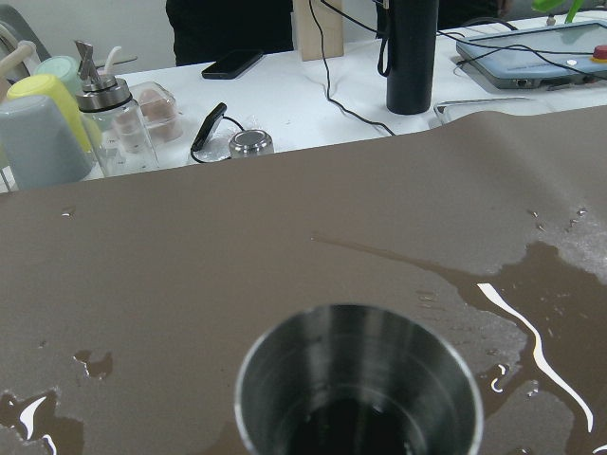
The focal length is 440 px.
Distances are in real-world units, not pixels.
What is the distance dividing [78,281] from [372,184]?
23.2 cm

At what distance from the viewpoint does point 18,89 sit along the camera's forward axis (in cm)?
47.2

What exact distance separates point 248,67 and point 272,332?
0.86 metres

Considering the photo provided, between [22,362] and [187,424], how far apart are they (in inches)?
4.46

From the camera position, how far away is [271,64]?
0.95m

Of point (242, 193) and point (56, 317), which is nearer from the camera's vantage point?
point (56, 317)

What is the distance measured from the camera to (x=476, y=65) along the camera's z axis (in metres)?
0.80

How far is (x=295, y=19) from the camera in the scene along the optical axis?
926 mm

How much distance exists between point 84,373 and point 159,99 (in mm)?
533

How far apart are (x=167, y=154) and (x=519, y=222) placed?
51.9cm

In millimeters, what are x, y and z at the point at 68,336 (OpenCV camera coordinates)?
(-141, 64, 264)

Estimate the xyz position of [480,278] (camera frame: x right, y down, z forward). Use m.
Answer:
(0.108, 0.029, 0.270)

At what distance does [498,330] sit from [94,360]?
0.22 metres

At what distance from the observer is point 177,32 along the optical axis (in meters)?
1.27

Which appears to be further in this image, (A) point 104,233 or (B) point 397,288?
(A) point 104,233

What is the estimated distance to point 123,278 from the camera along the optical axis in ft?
0.99

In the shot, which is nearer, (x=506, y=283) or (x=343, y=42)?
(x=506, y=283)

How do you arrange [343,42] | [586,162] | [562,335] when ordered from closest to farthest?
[562,335] < [586,162] < [343,42]

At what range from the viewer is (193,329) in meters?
0.26

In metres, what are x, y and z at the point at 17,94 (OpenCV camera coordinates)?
(-0.303, -0.144, 0.464)

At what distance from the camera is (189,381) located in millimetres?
232

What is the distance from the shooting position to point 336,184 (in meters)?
0.37

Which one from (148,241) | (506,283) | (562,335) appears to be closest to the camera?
(562,335)
